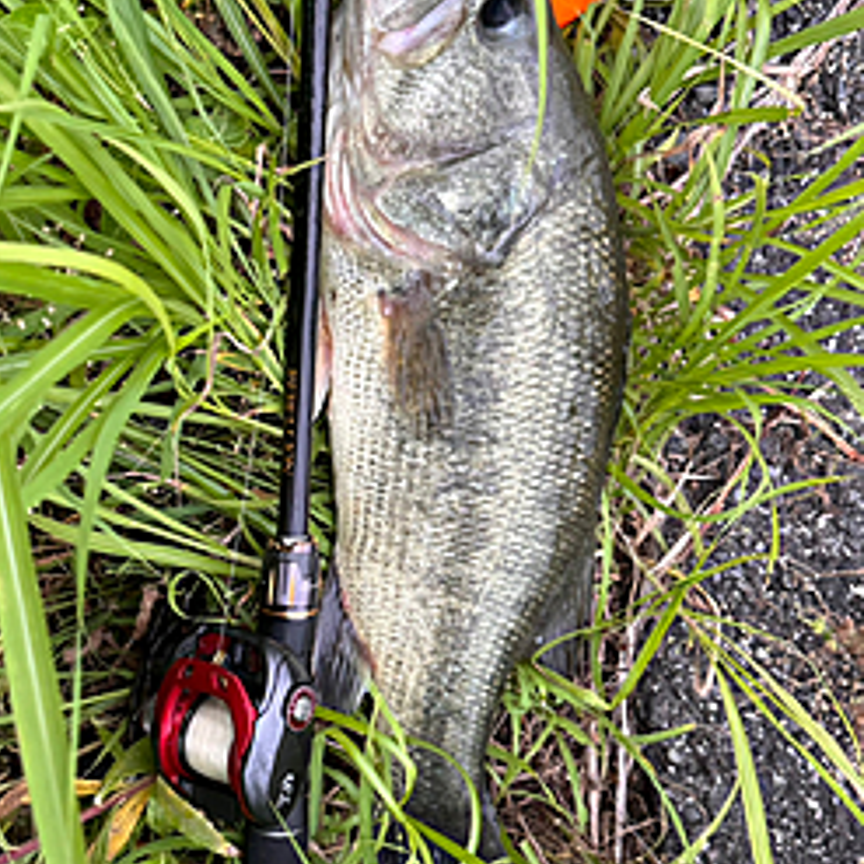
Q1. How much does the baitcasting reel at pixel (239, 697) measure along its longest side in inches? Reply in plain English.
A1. Estimated 4.2 inches.

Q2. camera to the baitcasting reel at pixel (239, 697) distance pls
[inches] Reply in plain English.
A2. About 18.7 inches from the camera.

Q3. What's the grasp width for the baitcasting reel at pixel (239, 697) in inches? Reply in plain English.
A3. My estimate is 2.6 inches.

